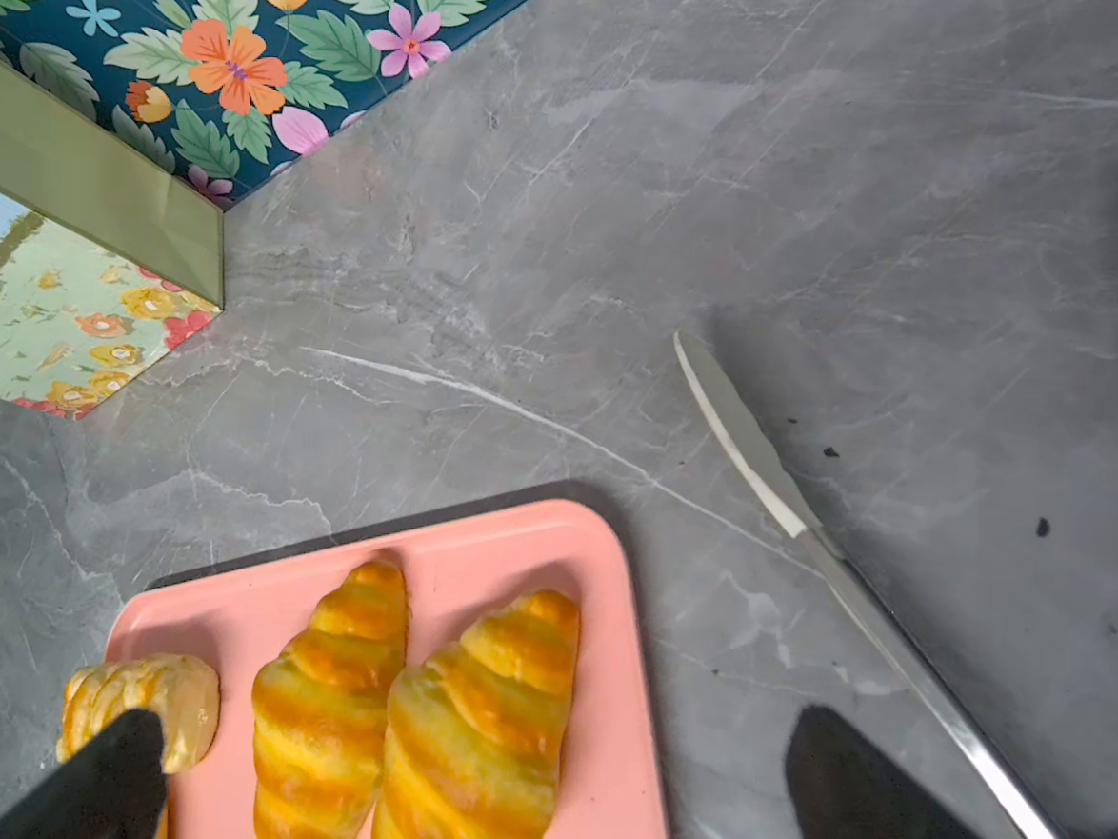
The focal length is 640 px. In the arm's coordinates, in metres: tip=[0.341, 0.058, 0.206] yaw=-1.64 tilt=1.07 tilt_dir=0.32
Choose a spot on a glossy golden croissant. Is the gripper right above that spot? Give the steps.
Glossy golden croissant: at (476, 724)
Where the gripper would land: (763, 730)
Gap right in the image ≈ -0.093 m
Gap up in the image ≈ 0.003 m
Image right, in the arm's axes = (cos(yaw), sin(yaw)) = (cos(-1.64), sin(-1.64)) = (-0.069, -0.998)
Image up, in the arm's axes = (-sin(yaw), cos(yaw)) = (0.998, -0.069)
Move = gap right × image right + gap up × image up = -0.093 × (-0.069, -0.998) + 0.003 × (0.998, -0.069) = (0.009, 0.093) m
Goal = tip + move = (0.341, 0.058) + (0.009, 0.093) = (0.350, 0.151) m
Distance to move = √(0.009² + 0.093²) = 0.093 m
Lined up (within 0.02 m)? 0.093 ≥ 0.02, so no
